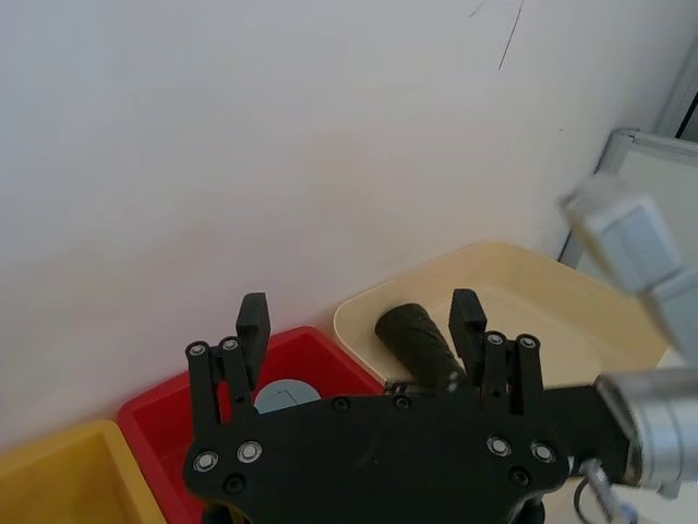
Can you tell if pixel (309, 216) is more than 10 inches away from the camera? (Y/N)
Y
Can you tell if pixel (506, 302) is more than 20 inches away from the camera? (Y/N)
Y
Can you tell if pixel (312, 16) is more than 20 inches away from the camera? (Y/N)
N
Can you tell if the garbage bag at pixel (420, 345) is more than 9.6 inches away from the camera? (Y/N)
Y
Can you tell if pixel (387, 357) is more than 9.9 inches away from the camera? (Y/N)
Y
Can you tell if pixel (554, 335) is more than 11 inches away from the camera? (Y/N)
Y
